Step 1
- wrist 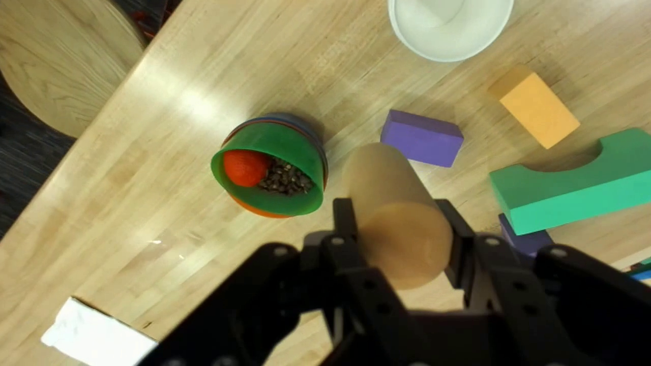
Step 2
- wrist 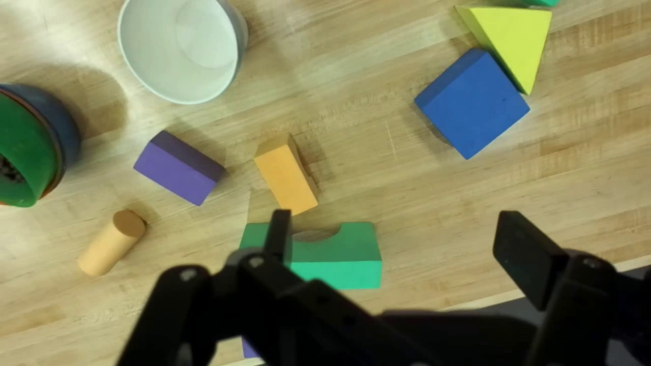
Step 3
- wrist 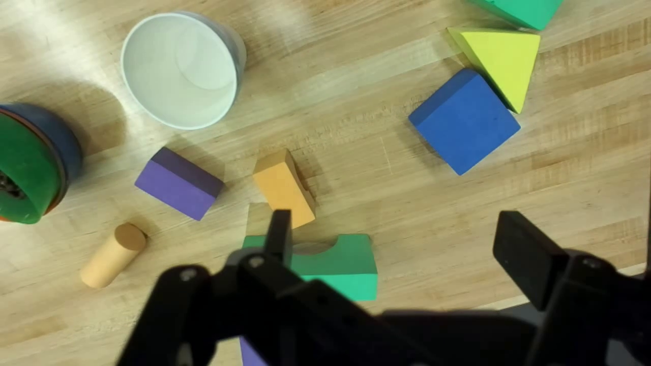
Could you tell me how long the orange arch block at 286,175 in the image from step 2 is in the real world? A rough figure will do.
3in

